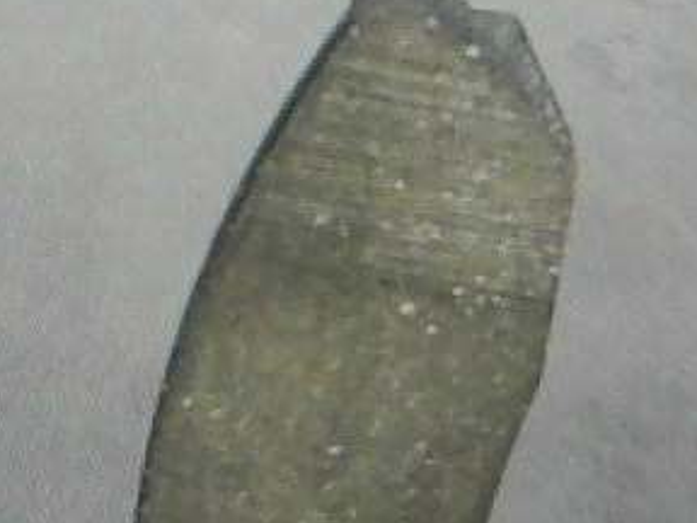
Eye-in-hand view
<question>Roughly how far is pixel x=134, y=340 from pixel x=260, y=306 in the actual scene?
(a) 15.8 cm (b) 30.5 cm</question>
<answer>b</answer>
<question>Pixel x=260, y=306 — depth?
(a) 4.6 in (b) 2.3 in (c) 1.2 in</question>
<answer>a</answer>
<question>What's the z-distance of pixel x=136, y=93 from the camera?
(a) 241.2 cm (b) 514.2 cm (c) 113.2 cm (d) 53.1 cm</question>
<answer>d</answer>
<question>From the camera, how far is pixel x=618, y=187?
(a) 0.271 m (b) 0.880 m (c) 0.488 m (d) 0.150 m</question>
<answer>c</answer>
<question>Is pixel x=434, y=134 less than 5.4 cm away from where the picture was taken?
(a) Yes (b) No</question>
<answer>b</answer>
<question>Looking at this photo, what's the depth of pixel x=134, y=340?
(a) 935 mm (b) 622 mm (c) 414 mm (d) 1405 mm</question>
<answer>c</answer>
